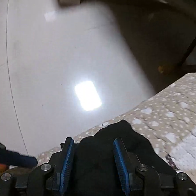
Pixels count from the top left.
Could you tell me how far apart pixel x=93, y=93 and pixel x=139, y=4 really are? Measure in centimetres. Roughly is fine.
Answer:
Straight line: 77 cm.
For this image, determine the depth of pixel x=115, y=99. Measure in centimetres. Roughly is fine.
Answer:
52 cm or so.
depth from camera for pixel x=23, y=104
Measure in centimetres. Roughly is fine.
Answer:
I'd estimate 49 cm.
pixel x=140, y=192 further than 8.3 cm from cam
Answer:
no
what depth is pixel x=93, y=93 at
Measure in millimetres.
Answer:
524 mm from the camera.
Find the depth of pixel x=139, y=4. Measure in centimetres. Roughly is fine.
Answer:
78 cm or so.
